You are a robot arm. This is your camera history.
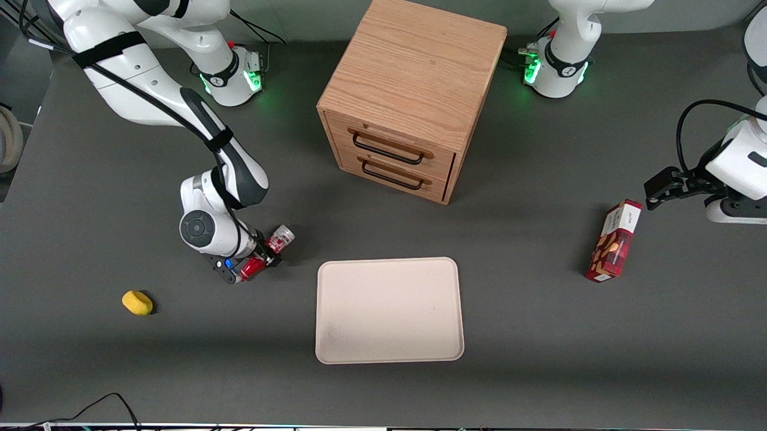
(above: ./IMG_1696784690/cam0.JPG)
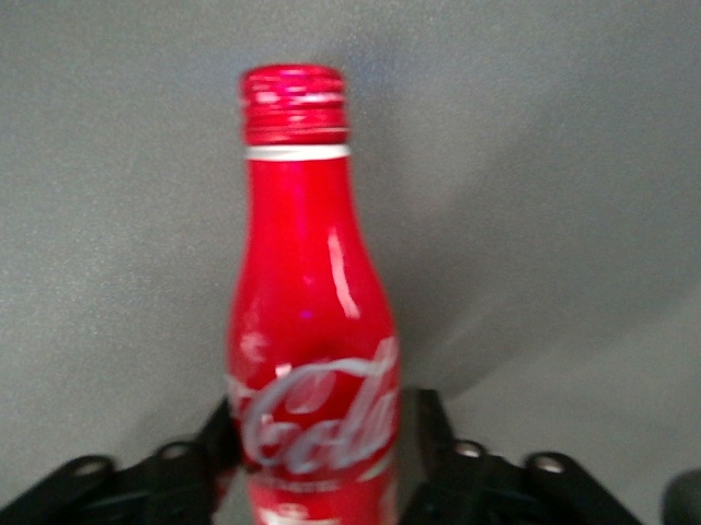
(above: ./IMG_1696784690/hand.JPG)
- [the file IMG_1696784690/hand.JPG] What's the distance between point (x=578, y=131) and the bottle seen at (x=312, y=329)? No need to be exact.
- 11 cm.
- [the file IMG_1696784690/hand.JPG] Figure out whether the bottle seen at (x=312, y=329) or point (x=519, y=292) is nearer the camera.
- The bottle seen at (x=312, y=329).
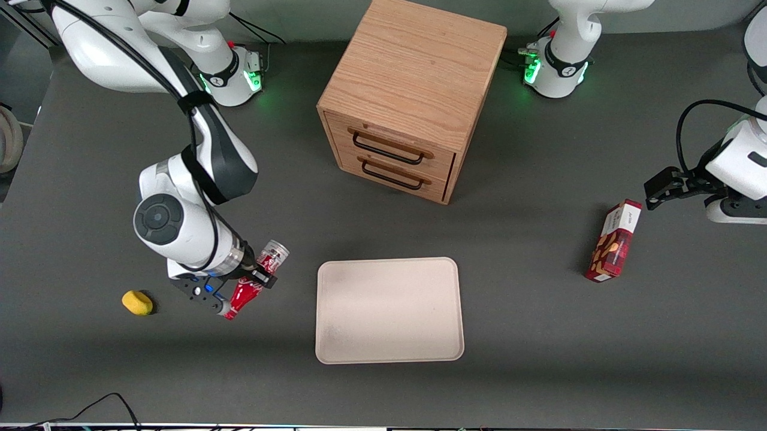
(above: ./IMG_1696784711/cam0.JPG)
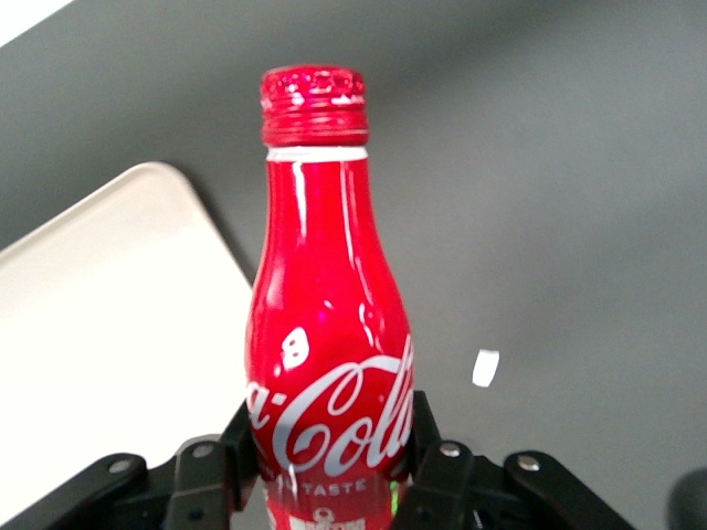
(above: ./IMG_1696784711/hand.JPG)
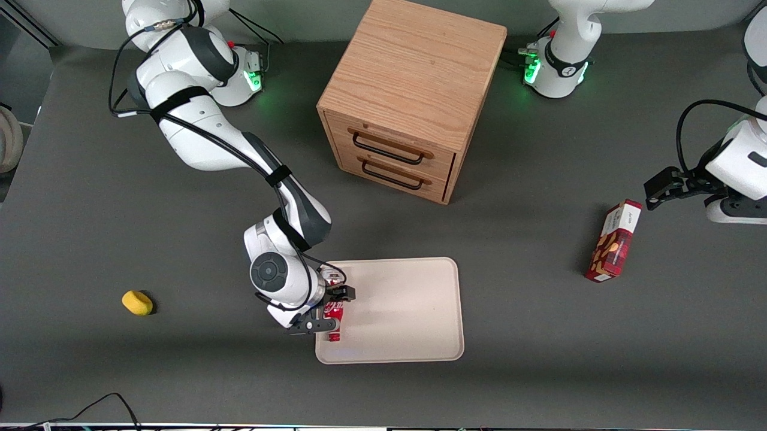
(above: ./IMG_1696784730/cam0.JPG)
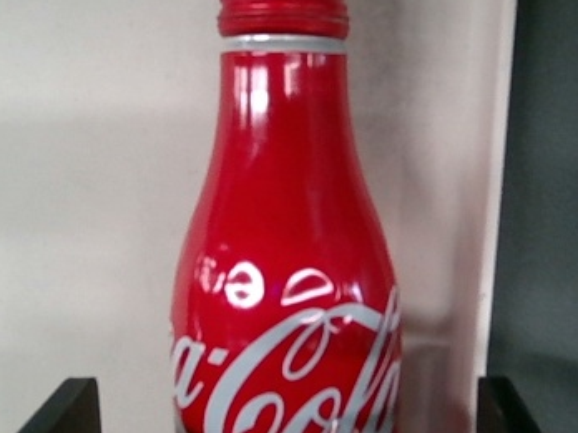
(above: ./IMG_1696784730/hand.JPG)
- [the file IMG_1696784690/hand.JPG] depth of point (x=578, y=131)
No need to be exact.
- 14 cm.
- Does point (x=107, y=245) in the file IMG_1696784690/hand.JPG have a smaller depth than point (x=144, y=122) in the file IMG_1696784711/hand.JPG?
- Yep.
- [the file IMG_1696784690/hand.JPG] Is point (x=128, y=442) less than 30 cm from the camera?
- Yep.
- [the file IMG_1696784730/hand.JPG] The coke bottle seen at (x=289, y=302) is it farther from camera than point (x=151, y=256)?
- Nope.
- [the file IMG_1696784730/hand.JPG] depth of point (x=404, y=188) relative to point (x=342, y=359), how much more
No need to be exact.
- 4 cm.
